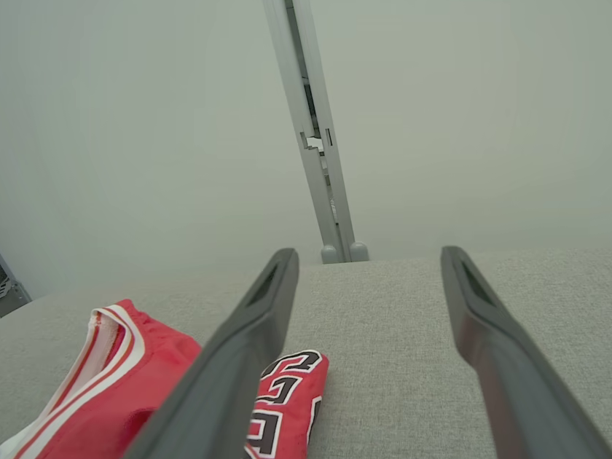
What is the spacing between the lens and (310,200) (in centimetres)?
80.7

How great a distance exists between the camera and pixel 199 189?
0.869 m

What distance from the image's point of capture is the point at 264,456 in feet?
0.676

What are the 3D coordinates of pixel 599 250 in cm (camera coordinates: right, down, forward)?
(33.4, 2.4, 36.5)

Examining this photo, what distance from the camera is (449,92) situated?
63.5 cm

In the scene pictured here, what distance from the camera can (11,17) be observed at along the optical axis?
813 millimetres

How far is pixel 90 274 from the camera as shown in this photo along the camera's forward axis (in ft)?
3.517

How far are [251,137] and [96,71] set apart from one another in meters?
0.360

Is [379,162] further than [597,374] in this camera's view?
Yes

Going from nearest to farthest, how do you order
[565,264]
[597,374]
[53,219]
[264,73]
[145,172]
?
[597,374] → [565,264] → [264,73] → [145,172] → [53,219]

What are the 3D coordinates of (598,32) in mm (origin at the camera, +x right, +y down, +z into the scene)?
(489, -334, 531)

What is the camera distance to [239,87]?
0.745 meters

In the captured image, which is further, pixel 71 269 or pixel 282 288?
pixel 71 269

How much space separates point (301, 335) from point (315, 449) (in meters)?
0.118

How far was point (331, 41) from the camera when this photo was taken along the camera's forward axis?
0.661 meters

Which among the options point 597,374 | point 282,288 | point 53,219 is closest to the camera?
point 282,288

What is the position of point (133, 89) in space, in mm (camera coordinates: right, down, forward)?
(-363, -298, 809)

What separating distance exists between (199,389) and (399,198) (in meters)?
0.719

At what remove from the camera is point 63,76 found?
839 millimetres

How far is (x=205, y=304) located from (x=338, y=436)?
10.17 inches

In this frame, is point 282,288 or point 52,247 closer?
point 282,288

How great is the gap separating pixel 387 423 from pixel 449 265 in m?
0.186

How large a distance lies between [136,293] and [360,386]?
15.41 inches
